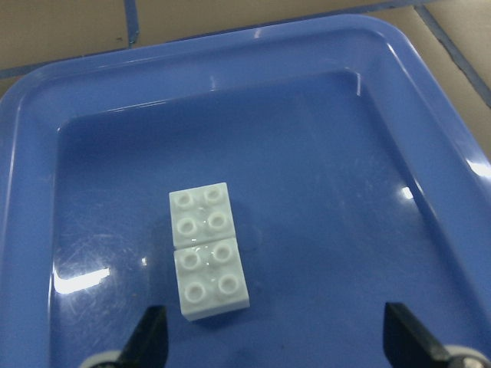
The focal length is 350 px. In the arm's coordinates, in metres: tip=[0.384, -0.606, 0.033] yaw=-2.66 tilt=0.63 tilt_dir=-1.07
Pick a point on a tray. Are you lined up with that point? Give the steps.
Tray: at (355, 172)
Spot straight below the gripper: (272, 325)
Gap right in the image ≈ 0.057 m
Gap up in the image ≈ 0.088 m
Image right, in the arm's axes = (cos(yaw), sin(yaw)) = (cos(-2.66), sin(-2.66)) = (-0.886, -0.463)
Image up, in the arm's axes = (-sin(yaw), cos(yaw)) = (0.463, -0.886)
Move = gap right · image right + gap up · image up = 0.057 · (-0.886, -0.463) + 0.088 · (0.463, -0.886) = (-0.010, -0.104) m
New position = tip + move = (0.384, -0.606) + (-0.010, -0.104) = (0.374, -0.710) m
Length of the move = √((-0.010)² + (-0.104)²) = 0.104 m
Lined up (within 0.02 m)? 0.104 ≥ 0.02, so no
